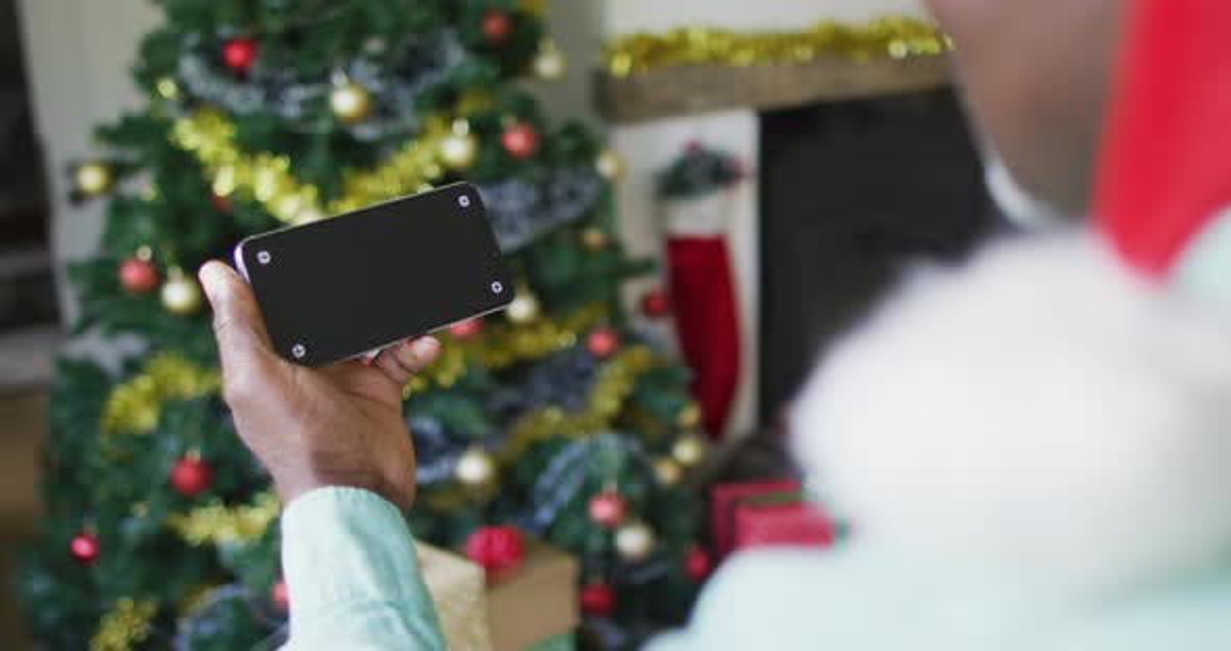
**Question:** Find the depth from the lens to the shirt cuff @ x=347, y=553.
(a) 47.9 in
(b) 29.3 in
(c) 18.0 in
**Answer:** (a)

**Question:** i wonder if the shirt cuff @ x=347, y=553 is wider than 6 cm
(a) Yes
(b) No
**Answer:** (a)

